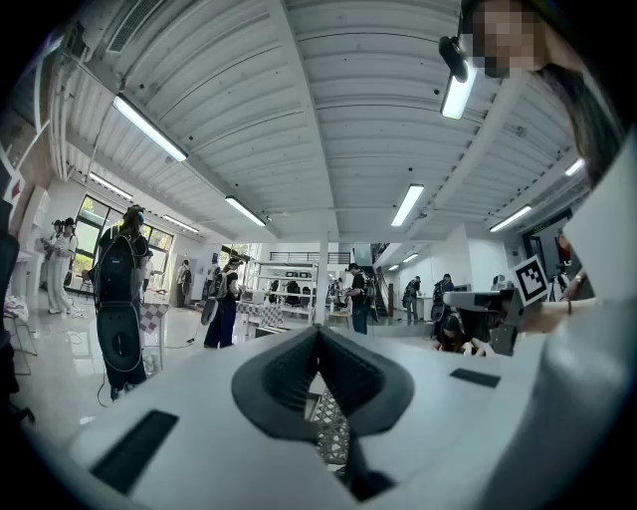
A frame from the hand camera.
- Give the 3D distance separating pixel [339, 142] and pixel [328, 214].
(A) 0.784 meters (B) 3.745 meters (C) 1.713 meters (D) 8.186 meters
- (C) 1.713 meters
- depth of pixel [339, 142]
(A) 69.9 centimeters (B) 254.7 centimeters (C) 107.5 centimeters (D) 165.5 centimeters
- (D) 165.5 centimeters
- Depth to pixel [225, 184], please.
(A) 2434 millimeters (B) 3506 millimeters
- (A) 2434 millimeters
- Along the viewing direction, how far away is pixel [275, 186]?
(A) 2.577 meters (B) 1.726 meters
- (A) 2.577 meters
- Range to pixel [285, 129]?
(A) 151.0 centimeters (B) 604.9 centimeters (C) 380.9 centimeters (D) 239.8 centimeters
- (A) 151.0 centimeters
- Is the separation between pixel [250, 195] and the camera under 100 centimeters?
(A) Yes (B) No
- (B) No
